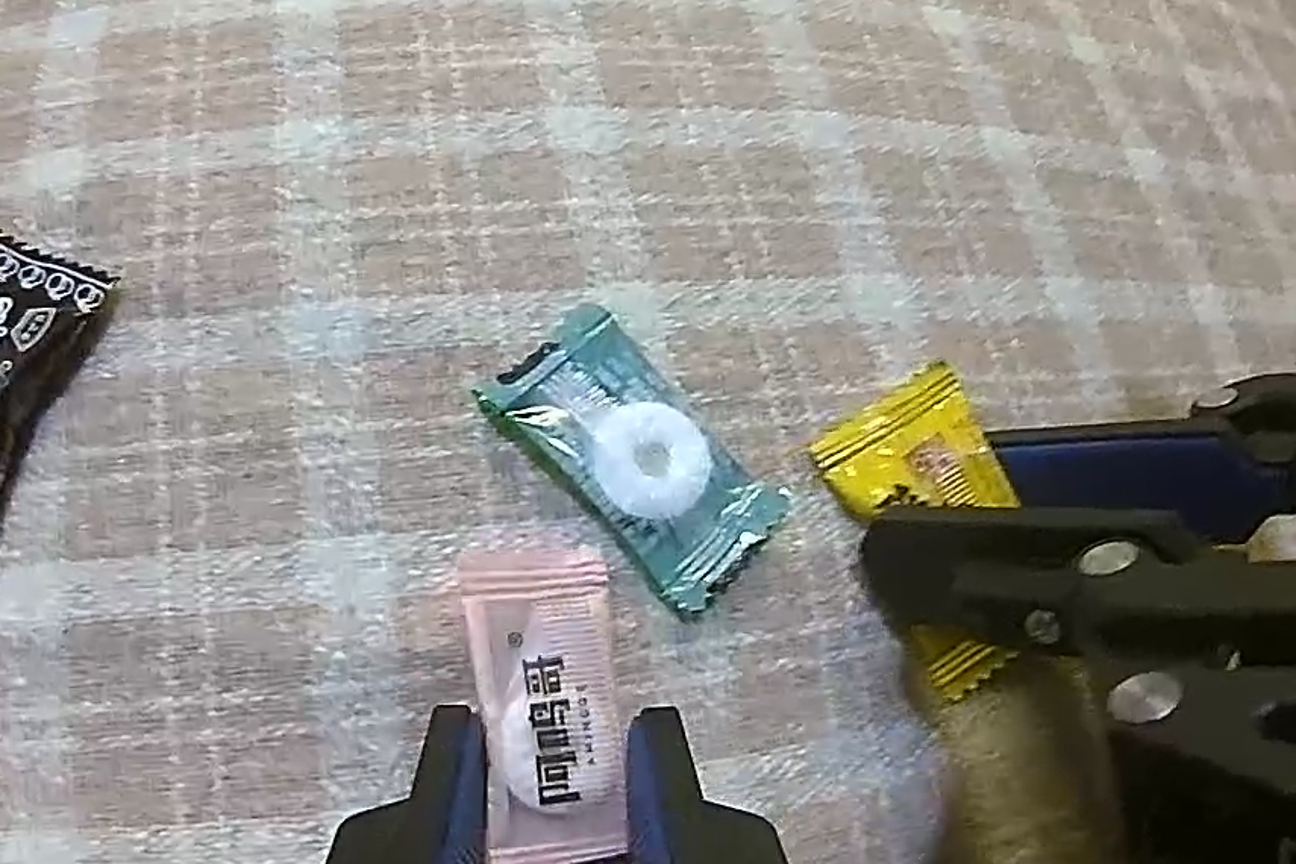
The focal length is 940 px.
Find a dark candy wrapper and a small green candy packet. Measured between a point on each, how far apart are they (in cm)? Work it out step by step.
Dark candy wrapper: pixel (21, 313), depth ≈ 12.6 cm
Small green candy packet: pixel (585, 402), depth ≈ 13.8 cm
Gap in the image plane ≈ 8.8 cm
Depth gap = 13.8 - 12.6 = 1.2 cm
Straight-line distance = √(gap in the image plane² + depth gap²) = √(8.8² + 1.2²) = 8.9 cm
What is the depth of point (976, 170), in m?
0.174
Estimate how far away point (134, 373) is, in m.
0.134
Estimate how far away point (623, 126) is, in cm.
16.2
